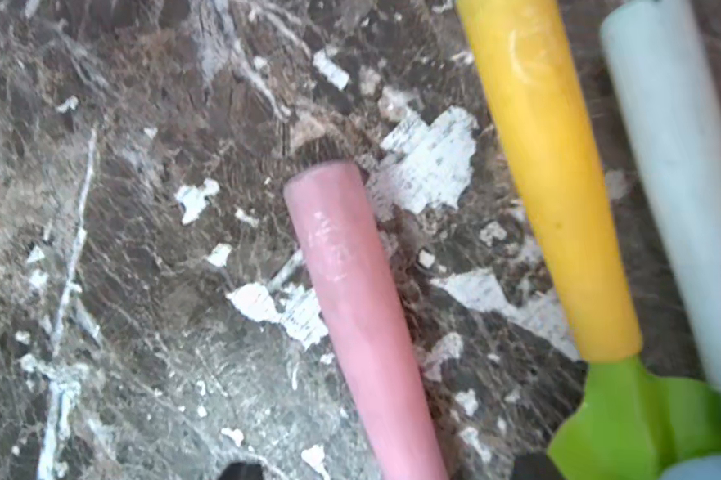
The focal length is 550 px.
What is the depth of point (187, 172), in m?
0.21
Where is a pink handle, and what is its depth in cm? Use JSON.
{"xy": [325, 195], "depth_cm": 16.5}
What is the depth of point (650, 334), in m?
0.16
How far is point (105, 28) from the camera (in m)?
0.24
